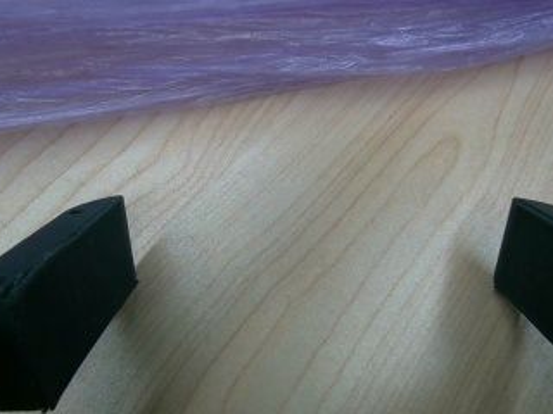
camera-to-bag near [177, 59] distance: 0.127 m
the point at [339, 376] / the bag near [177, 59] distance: 0.110 m
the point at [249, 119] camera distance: 0.116 m
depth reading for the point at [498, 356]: 0.088 m
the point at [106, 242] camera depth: 0.075 m
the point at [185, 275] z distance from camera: 0.096 m
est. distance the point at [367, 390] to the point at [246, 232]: 0.048 m
